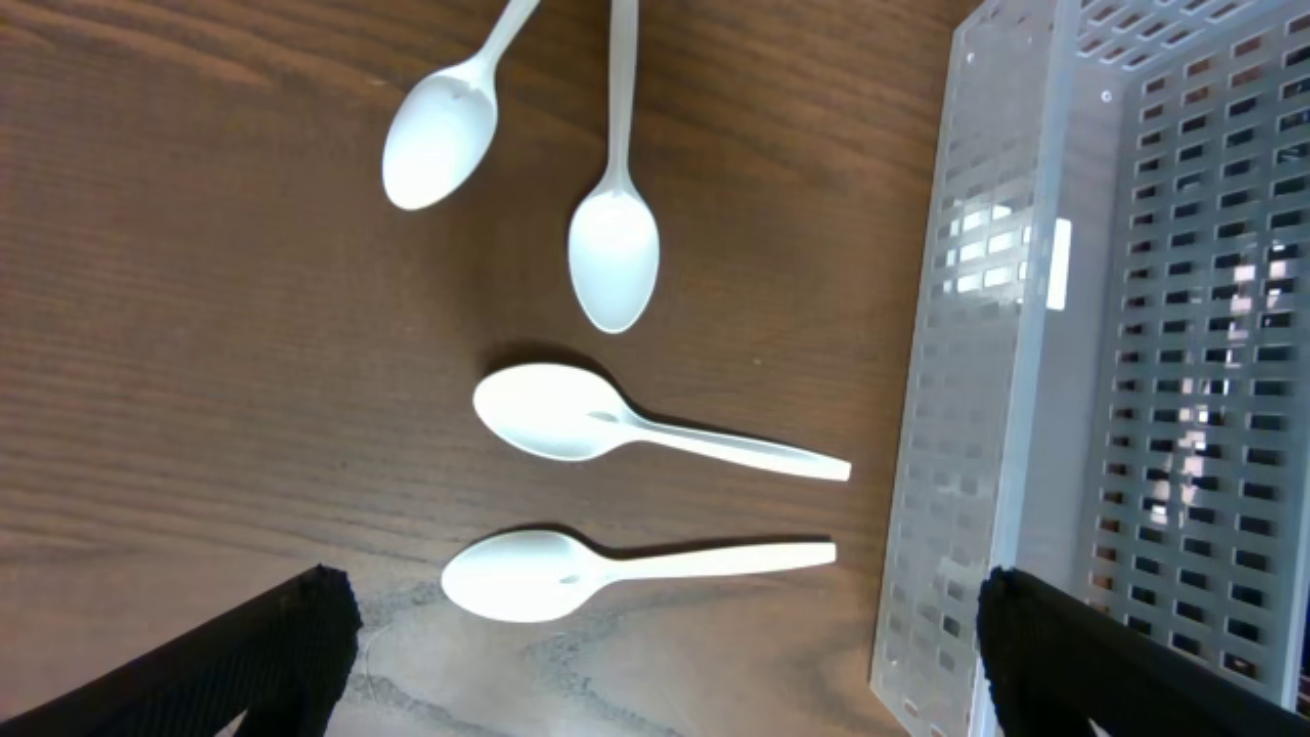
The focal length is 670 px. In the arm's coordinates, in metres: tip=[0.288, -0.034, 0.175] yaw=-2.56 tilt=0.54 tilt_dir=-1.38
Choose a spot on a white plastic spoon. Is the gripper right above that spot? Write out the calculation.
White plastic spoon: at (443, 125)
Going straight down, the gripper lands at: (556, 465)
Error right in the image ≈ -0.047 m
Error up in the image ≈ 0.135 m
Image right, in the arm's axes = (cos(yaw), sin(yaw)) = (cos(-2.56), sin(-2.56)) = (-0.836, -0.549)
Image up, in the arm's axes = (-sin(yaw), cos(yaw)) = (0.549, -0.836)
Move = error right · image right + error up · image up = -0.047 · (-0.836, -0.549) + 0.135 · (0.549, -0.836) = (0.113, -0.087) m
Goal = tip + move = (0.288, -0.034) + (0.113, -0.087) = (0.401, -0.121) m
Length of the move = √(0.113² + (-0.087)²) = 0.143 m
Lined up (within 0.02 m)? 0.143 ≥ 0.02, so no
